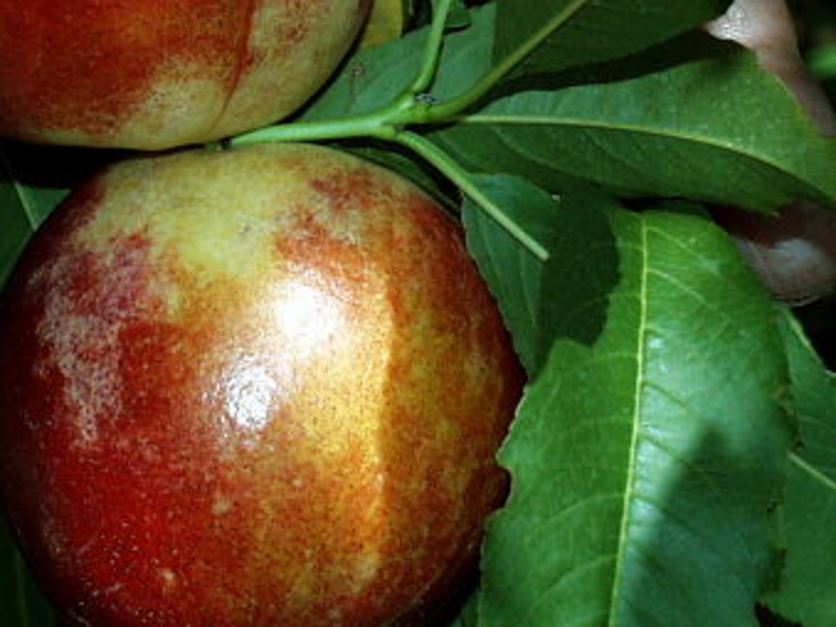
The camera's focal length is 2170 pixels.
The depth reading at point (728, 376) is 23.3 cm.
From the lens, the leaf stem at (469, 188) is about 25.8 cm away.
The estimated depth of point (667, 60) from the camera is 25.2 cm.
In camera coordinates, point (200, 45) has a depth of 24.7 cm.
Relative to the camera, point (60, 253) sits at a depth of 25.7 cm.
